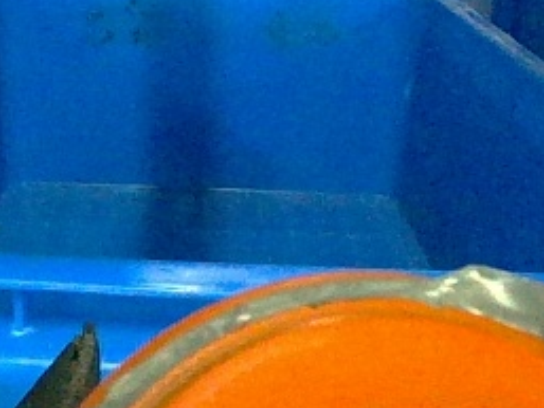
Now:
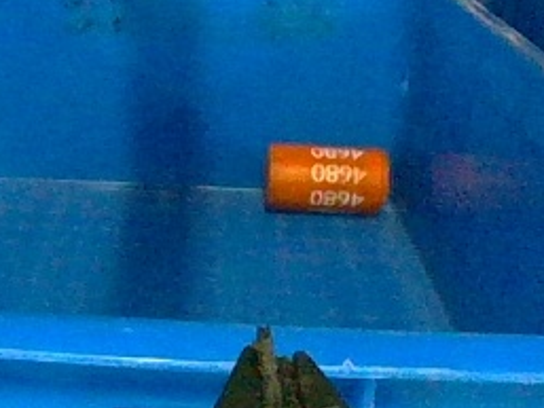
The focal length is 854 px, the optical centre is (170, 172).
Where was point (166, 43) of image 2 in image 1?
[181, 52]
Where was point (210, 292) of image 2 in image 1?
hidden
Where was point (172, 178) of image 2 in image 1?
[188, 180]
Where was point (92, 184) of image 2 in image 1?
[112, 187]
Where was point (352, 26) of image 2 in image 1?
[356, 34]
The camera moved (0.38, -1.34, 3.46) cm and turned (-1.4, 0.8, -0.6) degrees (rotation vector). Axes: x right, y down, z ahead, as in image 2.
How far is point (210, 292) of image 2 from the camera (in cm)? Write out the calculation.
Same point in image 1: hidden, so can't triangulate
Depth ~ 47.8 cm
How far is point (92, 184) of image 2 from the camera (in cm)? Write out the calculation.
Same point in image 1: (112, 187)
Lens distortion: small
Corrected for the turn = (112, 187) rotated by (1.4, -0.8, 0.6) degrees = (100, 165)
Disparity in y = 165 - 184 = -19 px
Pixels from centre = 165 - 172 = -7 px
Depth = (focal length * move down - pixels from centre * move ahead) / disparity = (854 * (-1.34) - (-7) * 3.46) / (-19) = (-1144.36 - (-24.22)) / (-19) = -1120.14 / (-19) = 59.0 cm
